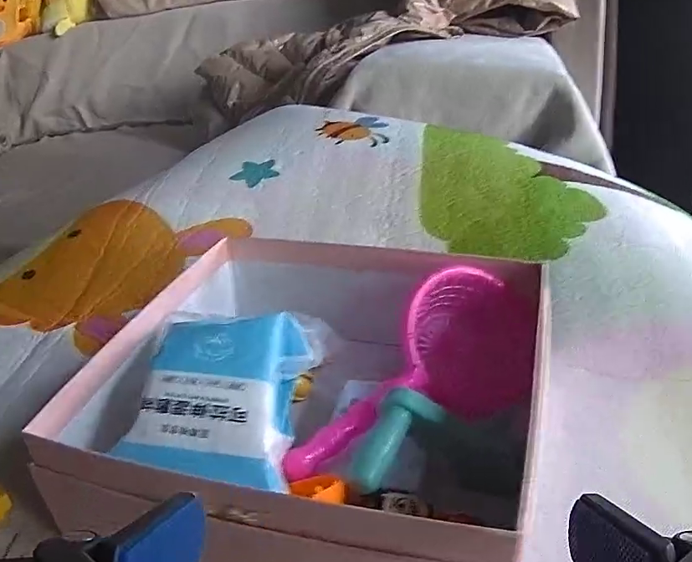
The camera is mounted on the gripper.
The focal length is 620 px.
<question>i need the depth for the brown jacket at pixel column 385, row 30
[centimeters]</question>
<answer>77.8 centimeters.</answer>
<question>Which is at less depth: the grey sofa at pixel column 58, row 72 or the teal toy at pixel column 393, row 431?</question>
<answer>The teal toy.</answer>
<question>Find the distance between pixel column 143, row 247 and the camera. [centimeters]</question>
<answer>51.7 centimeters.</answer>
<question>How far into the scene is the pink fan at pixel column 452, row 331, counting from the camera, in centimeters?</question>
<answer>33.8 centimeters.</answer>
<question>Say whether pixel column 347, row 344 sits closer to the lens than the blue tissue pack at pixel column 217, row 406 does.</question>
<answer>No.</answer>
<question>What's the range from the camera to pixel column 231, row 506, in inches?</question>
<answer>7.8 inches.</answer>
